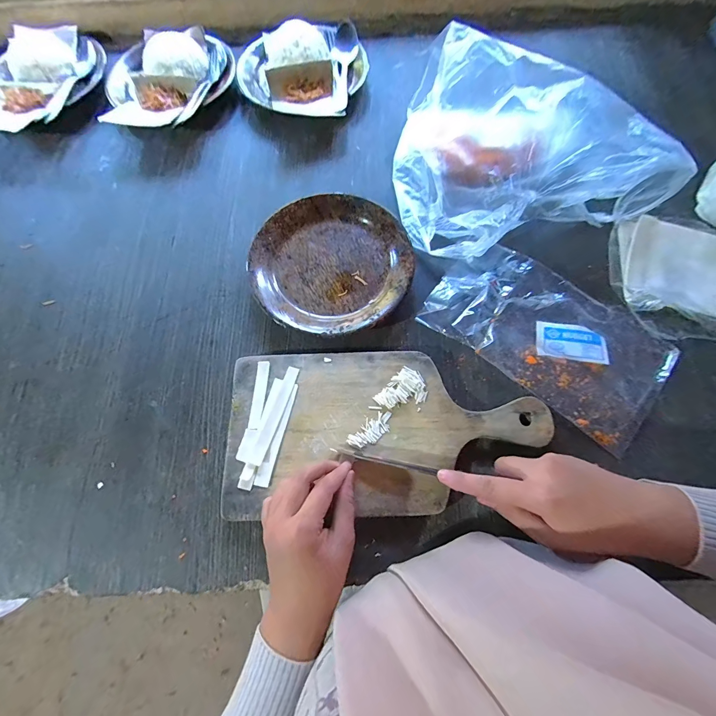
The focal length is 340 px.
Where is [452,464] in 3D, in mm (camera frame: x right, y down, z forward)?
(89, 101, 322)

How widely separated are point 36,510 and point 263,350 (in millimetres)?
269

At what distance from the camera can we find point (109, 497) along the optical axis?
1.103 feet

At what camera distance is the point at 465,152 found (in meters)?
0.414

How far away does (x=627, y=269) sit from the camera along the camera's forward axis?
0.389 metres

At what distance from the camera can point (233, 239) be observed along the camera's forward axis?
0.436 meters

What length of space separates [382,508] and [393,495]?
0.049 ft

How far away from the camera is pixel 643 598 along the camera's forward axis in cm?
20.1

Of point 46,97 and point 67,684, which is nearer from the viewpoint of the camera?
point 46,97

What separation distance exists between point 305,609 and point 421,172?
0.473 meters

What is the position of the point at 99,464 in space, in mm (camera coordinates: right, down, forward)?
(-261, 108, 344)

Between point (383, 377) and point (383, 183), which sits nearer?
point (383, 377)

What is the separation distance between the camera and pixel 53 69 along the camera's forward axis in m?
0.519

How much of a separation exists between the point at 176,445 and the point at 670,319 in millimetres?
541

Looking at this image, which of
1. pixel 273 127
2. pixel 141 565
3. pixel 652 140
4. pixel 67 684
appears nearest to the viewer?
pixel 141 565

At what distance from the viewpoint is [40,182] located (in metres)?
0.483

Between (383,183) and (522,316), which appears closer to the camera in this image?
(522,316)

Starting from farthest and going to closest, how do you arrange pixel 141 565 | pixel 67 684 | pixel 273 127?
pixel 67 684, pixel 273 127, pixel 141 565

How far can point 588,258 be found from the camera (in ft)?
1.346

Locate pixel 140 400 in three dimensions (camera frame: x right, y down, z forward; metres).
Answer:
(-0.235, 0.046, 0.368)

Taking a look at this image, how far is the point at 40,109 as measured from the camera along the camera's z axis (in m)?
0.489

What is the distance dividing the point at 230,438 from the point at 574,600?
29.6 cm

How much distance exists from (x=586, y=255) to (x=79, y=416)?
605mm
